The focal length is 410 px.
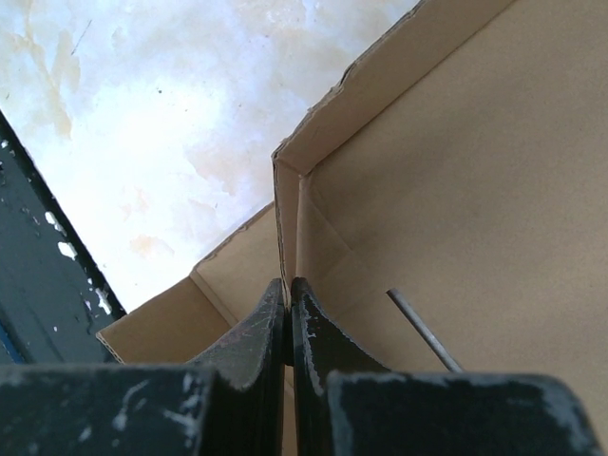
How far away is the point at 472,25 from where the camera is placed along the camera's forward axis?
15.9 cm

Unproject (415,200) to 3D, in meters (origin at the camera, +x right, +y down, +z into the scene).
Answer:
(0.046, -0.011, 0.170)

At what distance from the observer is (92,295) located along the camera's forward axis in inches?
8.12

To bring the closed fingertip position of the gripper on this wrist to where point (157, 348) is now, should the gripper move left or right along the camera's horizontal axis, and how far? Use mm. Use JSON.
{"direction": "left", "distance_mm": 49}

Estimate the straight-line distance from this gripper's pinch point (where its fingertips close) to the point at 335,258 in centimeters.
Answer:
3.6

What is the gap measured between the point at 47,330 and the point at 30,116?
111 mm

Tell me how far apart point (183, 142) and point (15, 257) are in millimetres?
112

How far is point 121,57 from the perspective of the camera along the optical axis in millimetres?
194

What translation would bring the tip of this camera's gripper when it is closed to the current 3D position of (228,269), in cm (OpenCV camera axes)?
(-3.0, -0.2, 4.1)

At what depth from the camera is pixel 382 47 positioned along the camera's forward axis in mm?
157

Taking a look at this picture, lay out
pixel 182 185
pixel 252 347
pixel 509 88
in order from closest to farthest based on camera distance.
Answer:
pixel 252 347
pixel 509 88
pixel 182 185

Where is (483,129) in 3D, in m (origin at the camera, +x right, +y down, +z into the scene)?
(0.071, -0.039, 0.163)

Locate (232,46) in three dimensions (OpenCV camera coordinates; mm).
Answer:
(-32, -81, 184)

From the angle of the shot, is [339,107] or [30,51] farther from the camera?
[30,51]

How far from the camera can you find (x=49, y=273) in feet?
0.688

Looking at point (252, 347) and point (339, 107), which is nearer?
point (252, 347)

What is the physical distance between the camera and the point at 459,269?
17.0cm

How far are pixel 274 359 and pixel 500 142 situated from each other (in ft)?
0.433

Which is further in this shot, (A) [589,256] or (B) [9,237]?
(B) [9,237]

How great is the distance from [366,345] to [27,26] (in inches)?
8.90

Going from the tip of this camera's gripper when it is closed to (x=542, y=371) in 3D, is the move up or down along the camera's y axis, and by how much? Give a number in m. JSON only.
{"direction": "down", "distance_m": 0.038}

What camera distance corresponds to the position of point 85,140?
201mm

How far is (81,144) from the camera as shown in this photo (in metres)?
0.202

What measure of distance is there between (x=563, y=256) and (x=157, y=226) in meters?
0.178

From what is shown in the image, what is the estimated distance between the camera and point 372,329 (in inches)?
7.03

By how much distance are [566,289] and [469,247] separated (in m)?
0.041

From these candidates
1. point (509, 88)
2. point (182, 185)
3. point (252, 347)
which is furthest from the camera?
point (182, 185)
